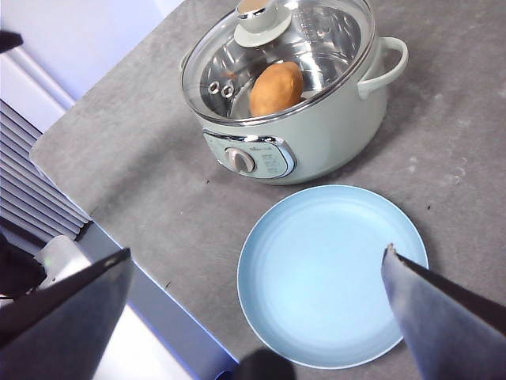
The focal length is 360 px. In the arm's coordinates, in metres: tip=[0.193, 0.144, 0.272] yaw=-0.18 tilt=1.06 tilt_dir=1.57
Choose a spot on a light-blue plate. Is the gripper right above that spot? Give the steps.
Light-blue plate: at (313, 298)
Where the gripper would land: below the picture
Gap right in the picture ≈ -0.020 m
Gap up in the picture ≈ 0.082 m
Picture right, in the arm's axes = (cos(yaw), sin(yaw)) = (cos(-0.18), sin(-0.18)) = (0.984, -0.179)
Picture up, in the arm's axes = (-sin(yaw), cos(yaw)) = (0.179, 0.984)
Move = gap right × picture right + gap up × picture up = -0.020 × (0.984, -0.179) + 0.082 × (0.179, 0.984) = (-0.005, 0.084) m
Target = tip + move = (0.193, 0.144) + (-0.005, 0.084) = (0.188, 0.228) m
Length of the move = √((-0.005)² + 0.084²) = 0.084 m
Lined up (within 0.02 m)? 0.084 ≥ 0.02, so no
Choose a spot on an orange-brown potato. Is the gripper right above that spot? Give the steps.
Orange-brown potato: at (277, 91)
Where the gripper would land: below the picture
Gap right in the picture ≈ -0.026 m
Gap up in the picture ≈ 0.306 m
Picture right, in the arm's axes = (cos(yaw), sin(yaw)) = (cos(-0.18), sin(-0.18)) = (0.984, -0.179)
Picture up, in the arm's axes = (-sin(yaw), cos(yaw)) = (0.179, 0.984)
Move = gap right × picture right + gap up × picture up = -0.026 × (0.984, -0.179) + 0.306 × (0.179, 0.984) = (0.029, 0.306) m
Target = tip + move = (0.193, 0.144) + (0.029, 0.306) = (0.222, 0.450) m
Length of the move = √(0.029² + 0.306²) = 0.307 m
Lined up (within 0.02 m)? 0.307 ≥ 0.02, so no
